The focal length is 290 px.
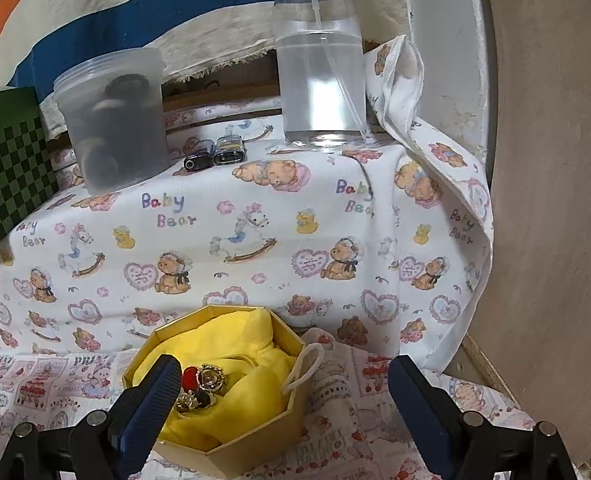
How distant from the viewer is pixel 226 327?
20.9 cm

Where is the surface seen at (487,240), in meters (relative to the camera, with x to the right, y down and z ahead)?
(0.153, -0.005, 0.195)

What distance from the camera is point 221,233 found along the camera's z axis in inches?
7.76

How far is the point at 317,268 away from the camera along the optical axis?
227mm

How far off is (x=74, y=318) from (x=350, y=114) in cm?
30.4

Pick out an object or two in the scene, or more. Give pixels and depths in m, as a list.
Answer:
- gold octagonal box [237, 452]: 0.119 m

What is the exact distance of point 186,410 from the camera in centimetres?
15.6

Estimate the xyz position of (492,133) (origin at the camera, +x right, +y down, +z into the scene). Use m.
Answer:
(0.164, -0.096, 0.192)

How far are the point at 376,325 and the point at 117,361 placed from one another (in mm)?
235

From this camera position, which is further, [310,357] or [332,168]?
[332,168]

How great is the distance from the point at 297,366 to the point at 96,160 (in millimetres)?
203

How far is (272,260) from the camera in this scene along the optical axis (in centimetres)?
21.6

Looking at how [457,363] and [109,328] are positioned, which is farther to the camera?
[457,363]

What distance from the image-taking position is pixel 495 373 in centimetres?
19.4

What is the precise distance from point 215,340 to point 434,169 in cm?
20.8

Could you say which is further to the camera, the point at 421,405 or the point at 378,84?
the point at 378,84

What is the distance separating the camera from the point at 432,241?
0.765 ft

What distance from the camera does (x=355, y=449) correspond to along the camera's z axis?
0.446ft
